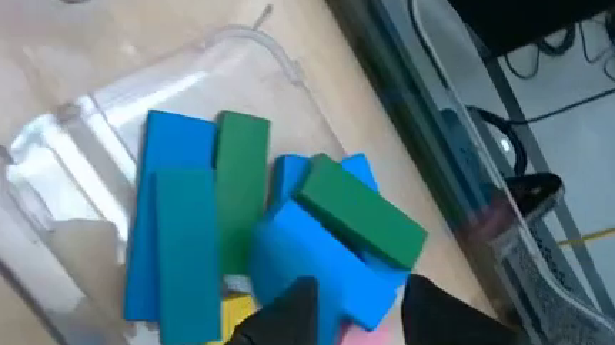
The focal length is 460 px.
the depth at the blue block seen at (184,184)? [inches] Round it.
about 8 inches
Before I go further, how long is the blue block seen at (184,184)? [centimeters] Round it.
about 7 centimeters
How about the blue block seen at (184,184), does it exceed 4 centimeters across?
no
